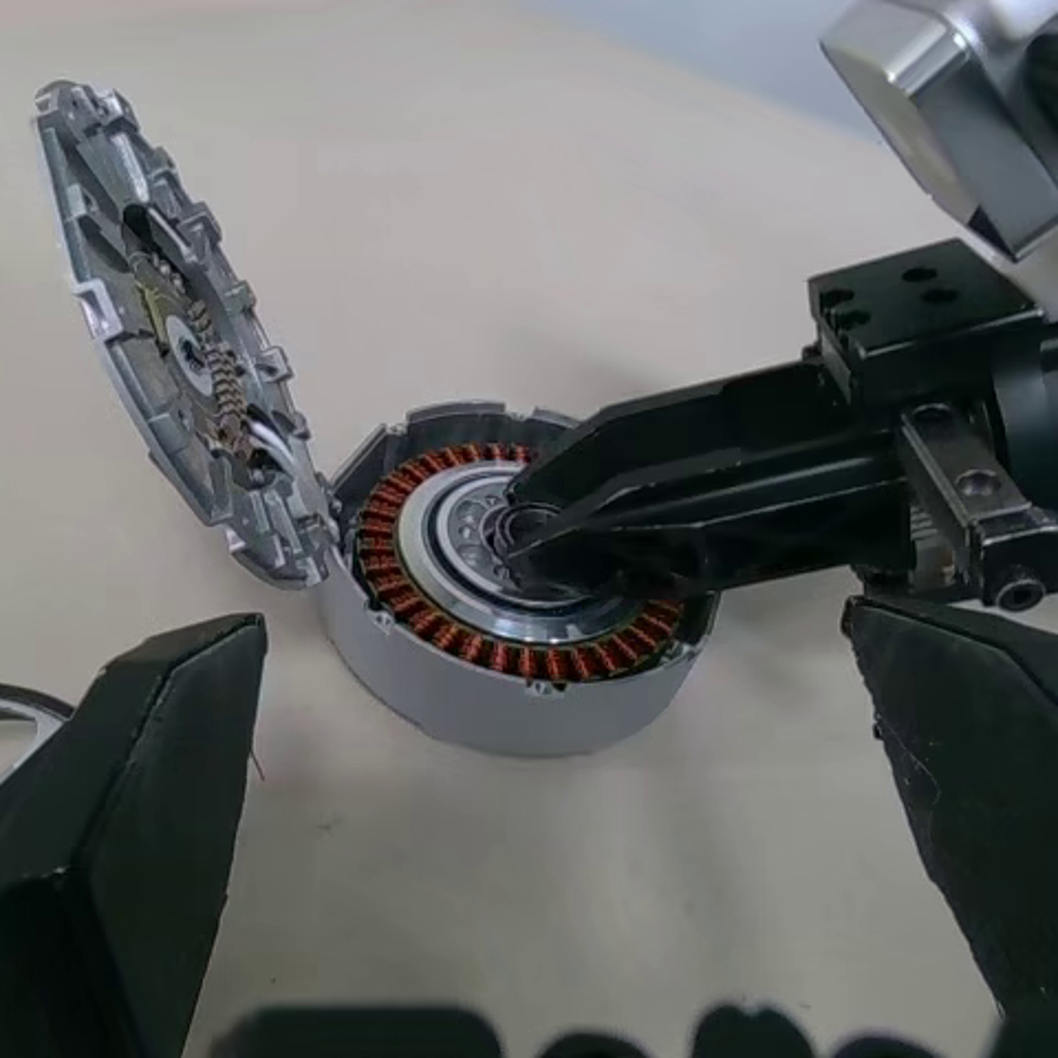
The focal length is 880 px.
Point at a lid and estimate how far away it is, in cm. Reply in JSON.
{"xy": [197, 369], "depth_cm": 14.0}
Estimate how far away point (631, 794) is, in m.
0.175
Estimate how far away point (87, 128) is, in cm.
11.9
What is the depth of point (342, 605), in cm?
16.9
